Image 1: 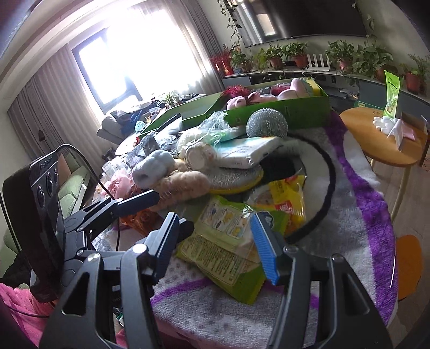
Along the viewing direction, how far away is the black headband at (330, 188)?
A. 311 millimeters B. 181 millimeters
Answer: B.
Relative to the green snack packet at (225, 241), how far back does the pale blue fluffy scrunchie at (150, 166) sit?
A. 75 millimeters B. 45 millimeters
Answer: A.
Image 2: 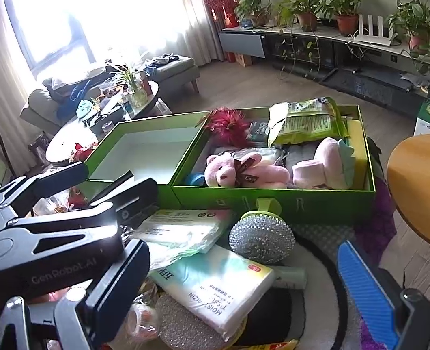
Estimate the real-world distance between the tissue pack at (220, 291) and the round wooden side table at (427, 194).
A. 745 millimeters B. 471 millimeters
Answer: B.
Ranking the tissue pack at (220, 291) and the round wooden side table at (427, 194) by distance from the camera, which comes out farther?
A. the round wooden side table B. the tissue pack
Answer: A.
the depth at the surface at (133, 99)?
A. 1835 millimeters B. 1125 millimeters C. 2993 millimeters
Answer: B.
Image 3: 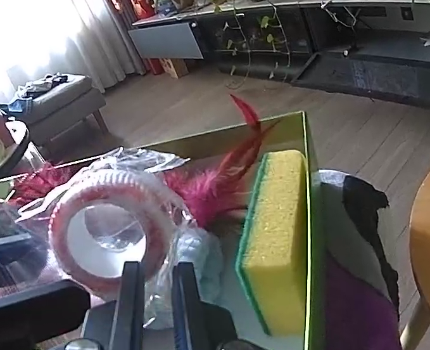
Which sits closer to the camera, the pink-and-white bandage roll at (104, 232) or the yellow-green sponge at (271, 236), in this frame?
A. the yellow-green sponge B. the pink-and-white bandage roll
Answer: B.
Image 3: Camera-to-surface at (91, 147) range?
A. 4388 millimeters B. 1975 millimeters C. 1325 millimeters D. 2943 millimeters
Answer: B.
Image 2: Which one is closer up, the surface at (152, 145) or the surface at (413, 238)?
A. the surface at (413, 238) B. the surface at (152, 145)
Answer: B.
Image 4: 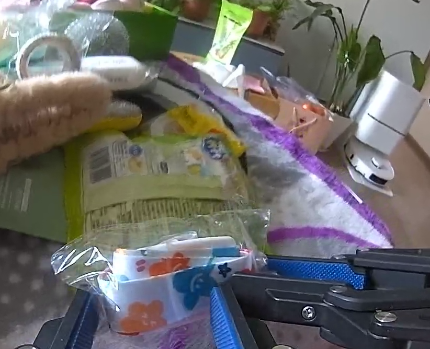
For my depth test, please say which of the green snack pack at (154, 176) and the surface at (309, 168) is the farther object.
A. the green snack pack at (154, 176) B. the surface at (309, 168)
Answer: B.
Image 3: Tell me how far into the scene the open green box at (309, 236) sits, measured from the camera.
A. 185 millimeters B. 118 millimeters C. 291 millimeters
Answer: A.
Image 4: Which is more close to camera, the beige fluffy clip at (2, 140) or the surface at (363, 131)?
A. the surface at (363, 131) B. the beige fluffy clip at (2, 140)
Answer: B.
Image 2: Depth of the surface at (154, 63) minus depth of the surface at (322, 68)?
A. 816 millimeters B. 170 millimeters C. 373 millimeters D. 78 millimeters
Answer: C.
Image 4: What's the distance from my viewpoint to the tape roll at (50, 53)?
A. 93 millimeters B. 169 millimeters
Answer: B.
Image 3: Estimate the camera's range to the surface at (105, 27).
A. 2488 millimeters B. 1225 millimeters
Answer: A.
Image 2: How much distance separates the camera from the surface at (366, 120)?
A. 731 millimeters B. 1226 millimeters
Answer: B.
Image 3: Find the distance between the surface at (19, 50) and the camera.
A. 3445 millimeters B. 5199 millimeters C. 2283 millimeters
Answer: C.
